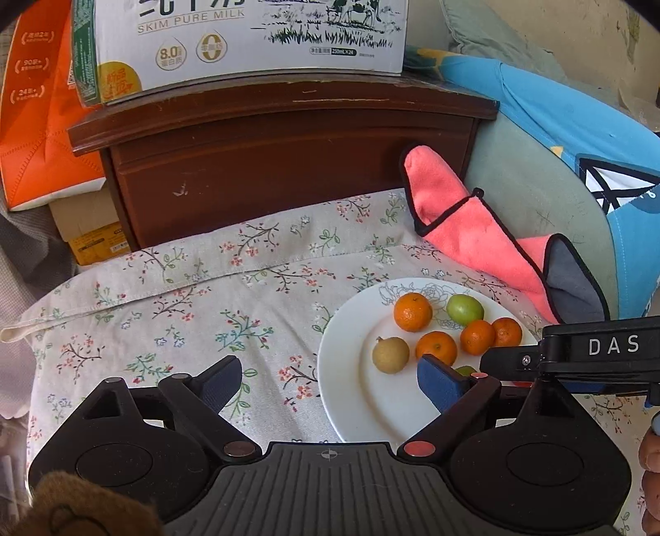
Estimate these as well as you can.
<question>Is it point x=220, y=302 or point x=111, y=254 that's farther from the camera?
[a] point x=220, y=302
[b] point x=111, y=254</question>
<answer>[b]</answer>
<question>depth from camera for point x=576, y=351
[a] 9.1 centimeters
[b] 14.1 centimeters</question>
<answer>[a]</answer>
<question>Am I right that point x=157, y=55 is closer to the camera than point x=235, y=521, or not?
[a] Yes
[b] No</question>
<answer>[b]</answer>
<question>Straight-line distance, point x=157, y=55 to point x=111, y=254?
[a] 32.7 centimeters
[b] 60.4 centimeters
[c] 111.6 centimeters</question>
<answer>[a]</answer>
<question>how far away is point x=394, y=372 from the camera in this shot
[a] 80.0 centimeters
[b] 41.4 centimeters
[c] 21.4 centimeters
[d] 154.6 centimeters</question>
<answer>[c]</answer>
